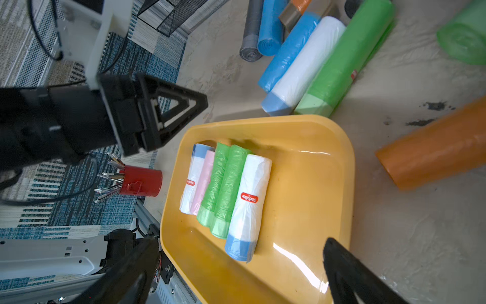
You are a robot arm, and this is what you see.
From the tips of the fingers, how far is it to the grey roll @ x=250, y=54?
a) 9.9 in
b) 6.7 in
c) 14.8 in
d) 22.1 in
c
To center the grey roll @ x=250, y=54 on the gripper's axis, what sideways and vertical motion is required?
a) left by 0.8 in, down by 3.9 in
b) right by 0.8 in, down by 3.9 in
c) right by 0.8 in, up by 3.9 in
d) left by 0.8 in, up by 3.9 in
c
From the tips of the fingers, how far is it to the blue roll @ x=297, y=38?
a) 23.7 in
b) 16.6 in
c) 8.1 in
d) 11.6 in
d
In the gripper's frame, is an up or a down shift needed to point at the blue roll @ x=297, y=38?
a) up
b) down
a
